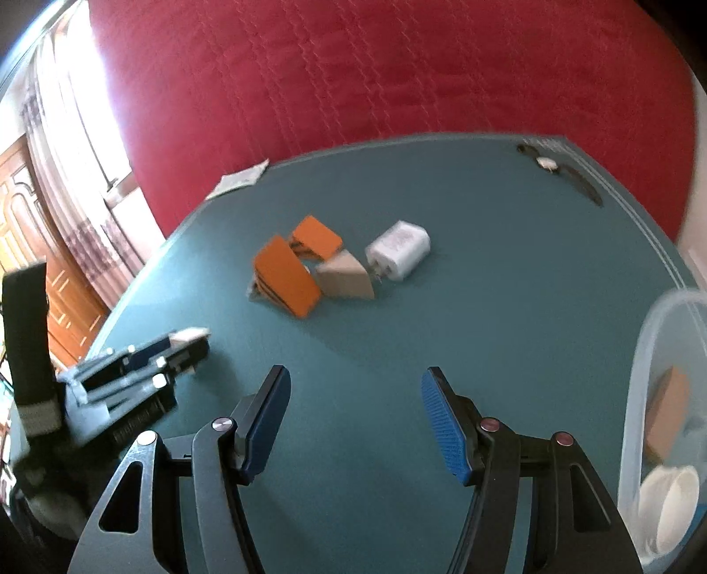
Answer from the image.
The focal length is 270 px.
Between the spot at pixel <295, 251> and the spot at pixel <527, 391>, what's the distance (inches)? 8.6 inches.
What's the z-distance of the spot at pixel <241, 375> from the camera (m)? 0.179 meters.
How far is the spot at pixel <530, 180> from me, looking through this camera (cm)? 25.9 centimeters.
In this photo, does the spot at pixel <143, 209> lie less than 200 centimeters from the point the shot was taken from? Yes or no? Yes.
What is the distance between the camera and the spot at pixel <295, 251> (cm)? 24.8 centimeters.
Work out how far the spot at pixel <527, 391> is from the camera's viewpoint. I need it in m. 0.121 meters.
